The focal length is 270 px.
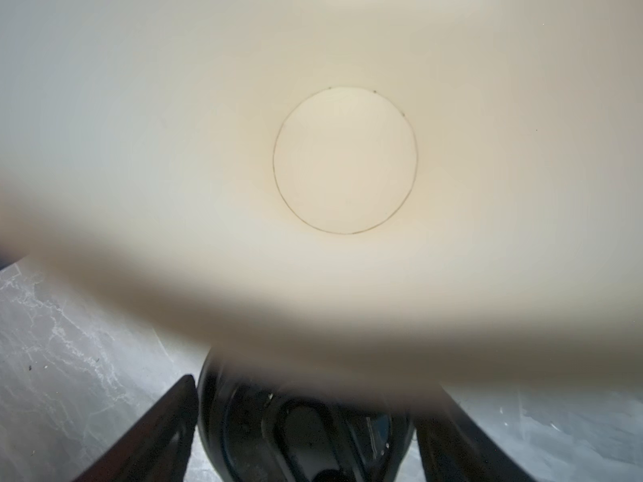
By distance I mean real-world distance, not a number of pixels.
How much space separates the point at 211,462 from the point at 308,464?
38 mm

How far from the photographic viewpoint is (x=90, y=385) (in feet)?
0.57

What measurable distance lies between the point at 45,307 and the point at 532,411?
312 millimetres

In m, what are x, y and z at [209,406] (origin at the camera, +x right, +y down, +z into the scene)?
(-0.043, 0.059, 0.102)

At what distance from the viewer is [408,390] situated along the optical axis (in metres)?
0.16

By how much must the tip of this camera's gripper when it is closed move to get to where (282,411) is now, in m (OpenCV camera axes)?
(-0.007, 0.009, 0.002)

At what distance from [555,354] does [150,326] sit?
242 mm

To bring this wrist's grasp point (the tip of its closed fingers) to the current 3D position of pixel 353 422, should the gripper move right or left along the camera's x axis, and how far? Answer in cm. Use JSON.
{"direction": "right", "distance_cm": 1.8}

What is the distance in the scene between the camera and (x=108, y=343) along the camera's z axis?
174mm

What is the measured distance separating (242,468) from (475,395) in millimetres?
130

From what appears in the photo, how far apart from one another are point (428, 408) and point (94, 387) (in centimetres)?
20.8

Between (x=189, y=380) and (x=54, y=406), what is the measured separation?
0.17 metres

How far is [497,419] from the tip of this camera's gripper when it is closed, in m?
0.13

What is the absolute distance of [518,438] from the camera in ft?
0.52

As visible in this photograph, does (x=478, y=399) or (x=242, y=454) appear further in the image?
(x=478, y=399)

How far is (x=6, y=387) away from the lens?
6.95 inches

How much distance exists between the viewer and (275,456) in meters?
0.10

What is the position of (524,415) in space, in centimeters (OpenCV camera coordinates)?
(11.0, 8.9, 15.8)

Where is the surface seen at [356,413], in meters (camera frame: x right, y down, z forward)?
(0.012, 0.056, 0.097)

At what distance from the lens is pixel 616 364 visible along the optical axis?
6.20 inches

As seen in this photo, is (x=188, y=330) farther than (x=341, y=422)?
Yes

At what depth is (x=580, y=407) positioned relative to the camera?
157 mm

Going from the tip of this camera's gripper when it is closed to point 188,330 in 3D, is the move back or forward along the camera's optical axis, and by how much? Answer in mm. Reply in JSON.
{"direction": "forward", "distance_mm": 76}

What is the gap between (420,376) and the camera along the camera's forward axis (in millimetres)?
163

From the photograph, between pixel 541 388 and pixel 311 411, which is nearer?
pixel 311 411
